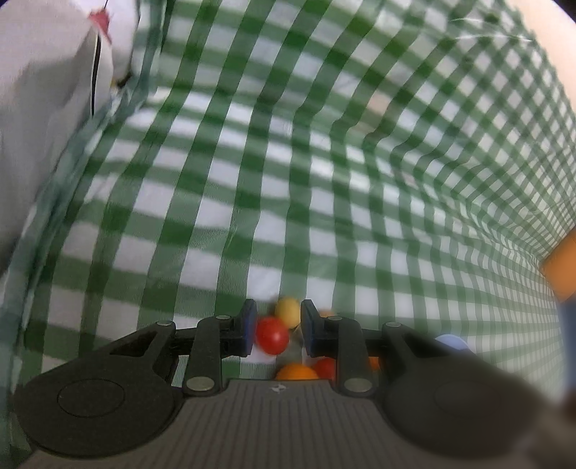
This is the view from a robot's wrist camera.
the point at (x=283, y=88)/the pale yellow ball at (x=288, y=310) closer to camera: The pale yellow ball at (x=288, y=310).
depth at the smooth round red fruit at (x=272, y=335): 8.2 inches.
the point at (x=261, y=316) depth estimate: 9.2 inches.
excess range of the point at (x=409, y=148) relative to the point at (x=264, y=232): 5.5 inches.
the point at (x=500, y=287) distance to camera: 17.8 inches.
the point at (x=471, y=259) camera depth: 16.6 inches.
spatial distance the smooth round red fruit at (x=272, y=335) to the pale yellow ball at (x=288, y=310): 1.2 inches.
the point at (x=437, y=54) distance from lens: 10.5 inches.
